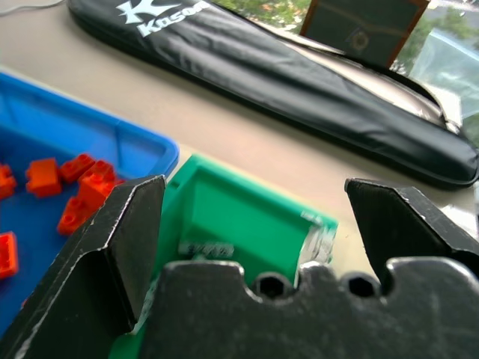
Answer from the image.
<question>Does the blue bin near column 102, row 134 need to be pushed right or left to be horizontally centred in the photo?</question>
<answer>right</answer>
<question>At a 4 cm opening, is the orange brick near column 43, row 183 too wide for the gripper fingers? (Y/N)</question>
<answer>N</answer>
